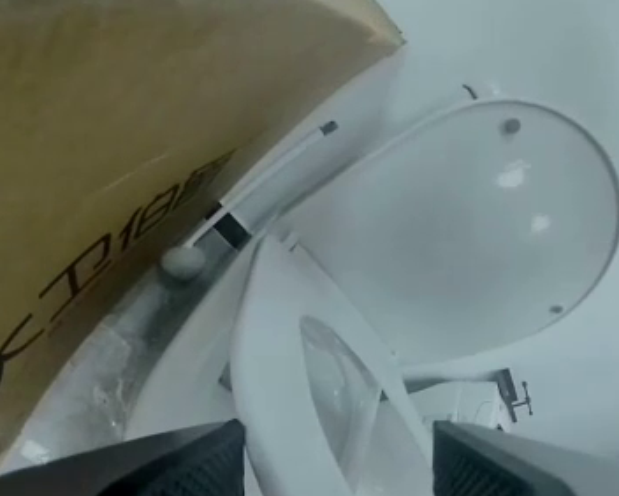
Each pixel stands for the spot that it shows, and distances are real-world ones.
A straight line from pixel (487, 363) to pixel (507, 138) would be 82 centimeters long.
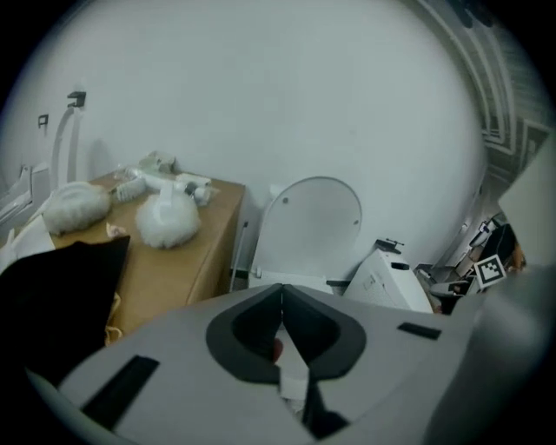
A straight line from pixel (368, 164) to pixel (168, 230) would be 81 centimeters long.
